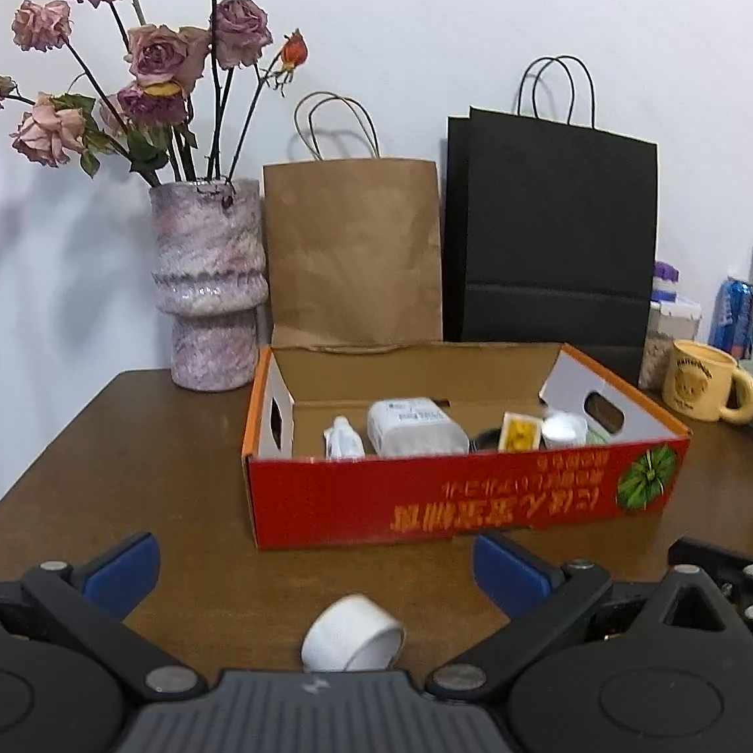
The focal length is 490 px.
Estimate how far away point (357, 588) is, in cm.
28.3
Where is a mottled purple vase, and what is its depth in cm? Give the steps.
Position in the image: (212, 285)
Edge pixels: (157, 289), (266, 281)
Apparent size = √((266 - 157)² + (289 - 281)²) = 109 px
Physical size ≈ 12.3 cm
Distance = focal length × physical size / apparent size = 490 × 12.3 / 109 = 55.3 cm
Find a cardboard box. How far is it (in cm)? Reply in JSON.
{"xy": [307, 499], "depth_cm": 29.4}
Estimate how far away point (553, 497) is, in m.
0.31
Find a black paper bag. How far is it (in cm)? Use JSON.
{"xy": [552, 237], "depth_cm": 48.3}
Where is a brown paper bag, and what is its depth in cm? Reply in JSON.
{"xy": [351, 228], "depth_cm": 53.7}
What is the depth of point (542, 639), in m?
0.07
